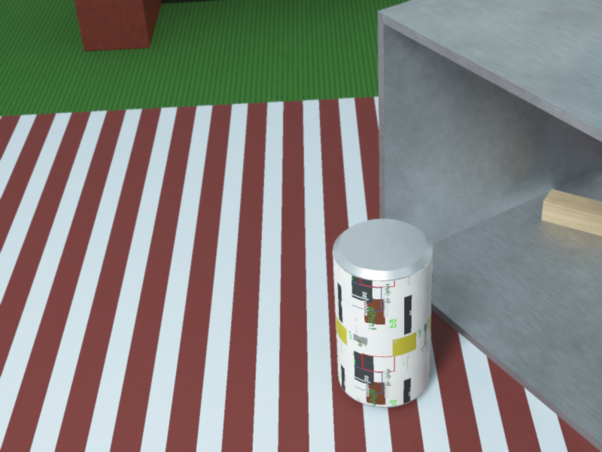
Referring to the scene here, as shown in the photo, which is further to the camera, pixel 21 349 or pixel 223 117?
pixel 223 117

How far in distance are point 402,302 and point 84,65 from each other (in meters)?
2.354

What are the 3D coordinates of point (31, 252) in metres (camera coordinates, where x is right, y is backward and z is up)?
(-0.237, -0.877, -0.024)

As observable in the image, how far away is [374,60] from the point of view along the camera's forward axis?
275.9cm

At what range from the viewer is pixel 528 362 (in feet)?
2.363

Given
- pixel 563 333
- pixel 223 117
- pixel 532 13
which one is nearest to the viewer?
pixel 532 13

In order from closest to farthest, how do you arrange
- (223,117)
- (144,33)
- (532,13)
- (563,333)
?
(532,13) → (563,333) → (223,117) → (144,33)

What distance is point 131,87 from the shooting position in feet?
8.887

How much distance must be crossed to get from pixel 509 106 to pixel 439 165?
7.8 centimetres

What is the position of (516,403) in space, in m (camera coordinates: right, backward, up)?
(0.151, -0.698, -0.124)

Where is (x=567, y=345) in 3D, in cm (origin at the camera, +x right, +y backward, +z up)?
(19.7, -73.3, -8.8)

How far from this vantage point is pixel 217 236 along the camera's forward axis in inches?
34.71

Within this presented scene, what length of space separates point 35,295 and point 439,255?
1.108 feet

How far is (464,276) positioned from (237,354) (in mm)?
197

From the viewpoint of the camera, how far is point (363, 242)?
2.154 ft

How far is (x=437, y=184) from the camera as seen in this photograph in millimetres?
811

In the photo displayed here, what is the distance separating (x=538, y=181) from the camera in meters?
0.883

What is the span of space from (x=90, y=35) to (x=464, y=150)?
225.2cm

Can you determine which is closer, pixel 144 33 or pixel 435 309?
pixel 435 309

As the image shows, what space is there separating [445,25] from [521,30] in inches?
2.00

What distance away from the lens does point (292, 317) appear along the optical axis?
0.786 meters

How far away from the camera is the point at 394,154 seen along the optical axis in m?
0.768
